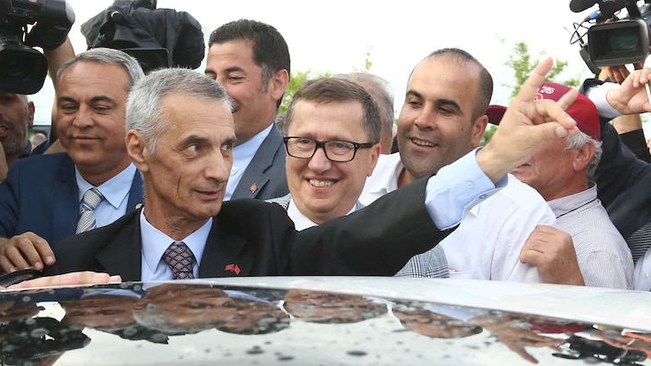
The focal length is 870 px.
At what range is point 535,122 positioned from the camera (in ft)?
7.18

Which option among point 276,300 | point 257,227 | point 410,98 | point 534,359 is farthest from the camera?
point 410,98

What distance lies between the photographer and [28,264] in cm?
268

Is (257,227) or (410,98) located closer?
(257,227)

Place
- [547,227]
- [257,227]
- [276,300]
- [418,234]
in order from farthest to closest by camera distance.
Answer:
[547,227] → [257,227] → [418,234] → [276,300]

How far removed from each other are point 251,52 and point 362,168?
1301mm

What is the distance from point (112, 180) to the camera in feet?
11.3

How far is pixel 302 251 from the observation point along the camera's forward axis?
2.41m

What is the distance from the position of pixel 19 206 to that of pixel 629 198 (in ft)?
8.25

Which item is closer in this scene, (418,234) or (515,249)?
(418,234)

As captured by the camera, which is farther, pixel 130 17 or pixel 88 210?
pixel 130 17

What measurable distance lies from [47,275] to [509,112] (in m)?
1.45

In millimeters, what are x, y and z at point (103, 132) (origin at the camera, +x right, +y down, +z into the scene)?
(-884, -203, 3461)

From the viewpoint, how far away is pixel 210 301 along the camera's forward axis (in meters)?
1.16

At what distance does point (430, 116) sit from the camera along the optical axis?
148 inches

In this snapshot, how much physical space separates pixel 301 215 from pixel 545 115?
1.31 m

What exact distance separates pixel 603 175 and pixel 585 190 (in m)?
0.39

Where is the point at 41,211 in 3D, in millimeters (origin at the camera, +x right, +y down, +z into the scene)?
(-1057, 107, 3230)

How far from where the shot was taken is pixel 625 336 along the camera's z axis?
103 centimetres

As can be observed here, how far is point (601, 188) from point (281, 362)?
3363 mm

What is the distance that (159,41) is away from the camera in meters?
4.51

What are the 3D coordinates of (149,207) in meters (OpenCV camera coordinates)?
(-0.56, 0.08, 2.78)

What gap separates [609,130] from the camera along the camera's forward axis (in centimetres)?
395
